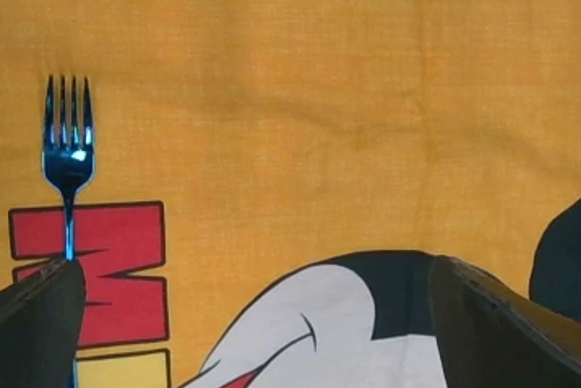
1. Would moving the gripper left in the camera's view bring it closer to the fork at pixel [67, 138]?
yes
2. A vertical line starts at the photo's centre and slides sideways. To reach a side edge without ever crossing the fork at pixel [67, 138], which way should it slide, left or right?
right
